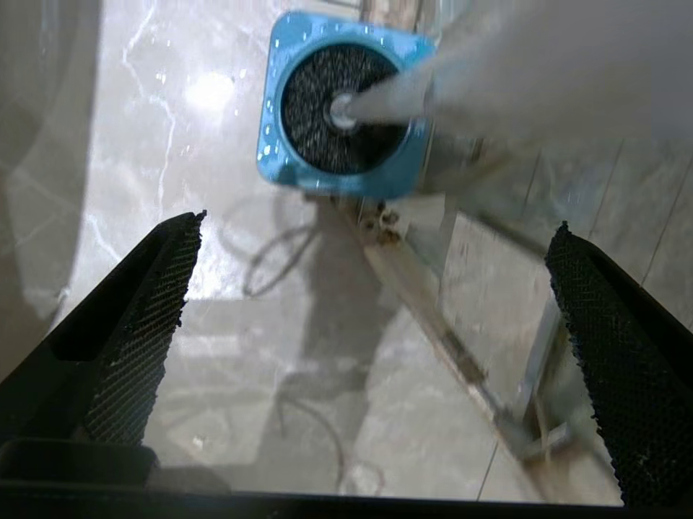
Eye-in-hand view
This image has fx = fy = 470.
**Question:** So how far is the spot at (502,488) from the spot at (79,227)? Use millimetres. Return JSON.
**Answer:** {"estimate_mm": 595}

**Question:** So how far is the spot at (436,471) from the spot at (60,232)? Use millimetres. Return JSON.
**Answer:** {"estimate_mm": 515}

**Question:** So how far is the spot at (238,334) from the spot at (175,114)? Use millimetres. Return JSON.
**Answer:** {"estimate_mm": 233}

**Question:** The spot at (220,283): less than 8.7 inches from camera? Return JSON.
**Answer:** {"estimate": false}

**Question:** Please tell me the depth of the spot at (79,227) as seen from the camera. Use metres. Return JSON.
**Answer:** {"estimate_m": 0.448}

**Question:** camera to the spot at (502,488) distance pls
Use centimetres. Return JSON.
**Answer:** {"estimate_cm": 61.1}

